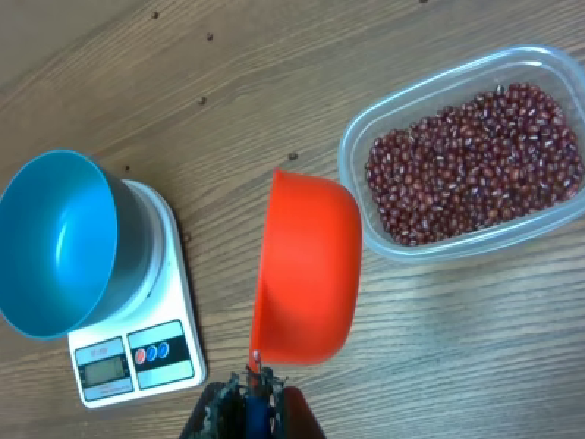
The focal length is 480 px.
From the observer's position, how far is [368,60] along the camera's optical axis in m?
0.424

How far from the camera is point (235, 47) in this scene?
0.486m

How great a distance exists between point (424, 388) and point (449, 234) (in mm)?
120

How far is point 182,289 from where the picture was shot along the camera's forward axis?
17.25 inches

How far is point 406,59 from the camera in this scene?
1.346ft

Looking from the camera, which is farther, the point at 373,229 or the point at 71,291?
the point at 71,291

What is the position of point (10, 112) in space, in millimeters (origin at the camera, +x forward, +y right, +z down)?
(622, -378, -144)

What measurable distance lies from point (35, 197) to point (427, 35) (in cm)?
39.0

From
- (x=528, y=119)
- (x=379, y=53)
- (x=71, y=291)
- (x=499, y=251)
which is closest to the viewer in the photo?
(x=528, y=119)

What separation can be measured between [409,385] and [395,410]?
0.074 ft

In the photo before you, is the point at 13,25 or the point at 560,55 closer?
the point at 560,55

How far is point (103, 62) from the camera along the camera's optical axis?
563mm

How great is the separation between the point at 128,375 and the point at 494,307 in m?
0.334

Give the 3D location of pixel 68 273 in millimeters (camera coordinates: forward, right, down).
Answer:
(472, -229, 55)

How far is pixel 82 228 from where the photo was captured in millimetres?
474

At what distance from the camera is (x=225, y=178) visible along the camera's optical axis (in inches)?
18.27

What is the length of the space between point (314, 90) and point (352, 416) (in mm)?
283

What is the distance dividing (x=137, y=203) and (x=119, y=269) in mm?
72

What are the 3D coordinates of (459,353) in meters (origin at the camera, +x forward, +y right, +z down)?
(0.354, 0.123, 0.099)

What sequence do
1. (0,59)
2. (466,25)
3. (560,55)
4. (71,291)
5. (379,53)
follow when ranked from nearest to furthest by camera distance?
(560,55) < (466,25) < (379,53) < (71,291) < (0,59)

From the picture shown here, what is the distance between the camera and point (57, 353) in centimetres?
51.6

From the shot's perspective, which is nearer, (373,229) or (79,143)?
(373,229)

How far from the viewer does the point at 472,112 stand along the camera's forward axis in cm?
33.9
